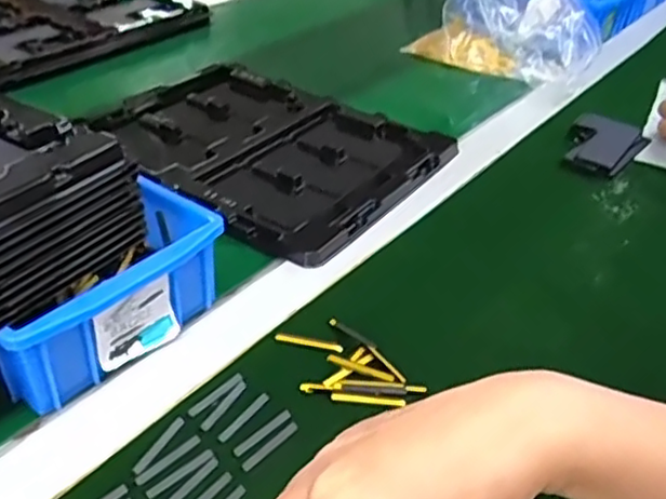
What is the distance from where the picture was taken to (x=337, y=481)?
0.255 meters

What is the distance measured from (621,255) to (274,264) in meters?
0.249

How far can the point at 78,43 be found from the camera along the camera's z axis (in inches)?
29.08

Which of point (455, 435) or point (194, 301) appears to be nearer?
point (455, 435)

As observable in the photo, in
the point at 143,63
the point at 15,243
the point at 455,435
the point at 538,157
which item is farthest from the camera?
the point at 143,63

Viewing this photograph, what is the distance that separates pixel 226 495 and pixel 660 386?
0.288 meters

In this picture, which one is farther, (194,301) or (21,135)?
(194,301)

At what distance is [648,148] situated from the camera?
25.47 inches

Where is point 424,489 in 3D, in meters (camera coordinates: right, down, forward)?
(0.032, 0.084, 0.244)

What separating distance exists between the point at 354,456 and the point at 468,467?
43 millimetres

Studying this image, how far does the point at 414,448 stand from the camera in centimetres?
25.0

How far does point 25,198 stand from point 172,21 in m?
0.545

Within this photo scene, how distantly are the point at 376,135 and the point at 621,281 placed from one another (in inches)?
10.06

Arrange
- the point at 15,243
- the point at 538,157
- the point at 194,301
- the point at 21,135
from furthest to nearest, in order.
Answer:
the point at 538,157 → the point at 194,301 → the point at 21,135 → the point at 15,243

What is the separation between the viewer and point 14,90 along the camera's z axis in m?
0.662

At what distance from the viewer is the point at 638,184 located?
59.3 centimetres

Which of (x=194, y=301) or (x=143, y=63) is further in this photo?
(x=143, y=63)

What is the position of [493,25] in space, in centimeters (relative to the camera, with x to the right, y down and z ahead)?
(17.5, -24.5, 76.2)

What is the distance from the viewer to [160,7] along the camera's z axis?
2.713 ft

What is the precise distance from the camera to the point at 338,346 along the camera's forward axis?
0.411 m

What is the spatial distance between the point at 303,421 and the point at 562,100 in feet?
1.572

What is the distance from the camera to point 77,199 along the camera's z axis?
0.348 meters

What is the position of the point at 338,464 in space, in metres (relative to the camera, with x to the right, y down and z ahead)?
(0.002, 0.079, 0.259)
